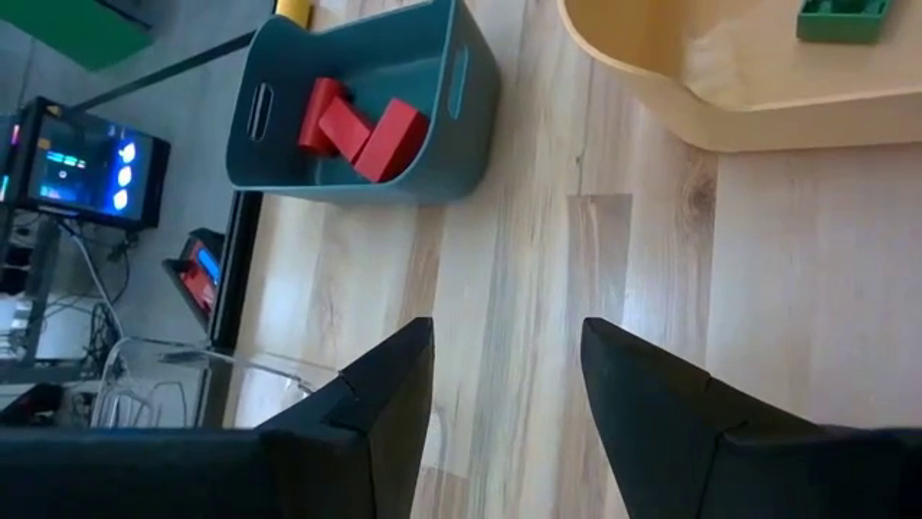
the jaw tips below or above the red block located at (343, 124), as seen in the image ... below
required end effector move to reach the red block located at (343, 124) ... 10.7 centimetres to the left, 3.3 centimetres up, 28.5 centimetres forward
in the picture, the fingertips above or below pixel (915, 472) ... above
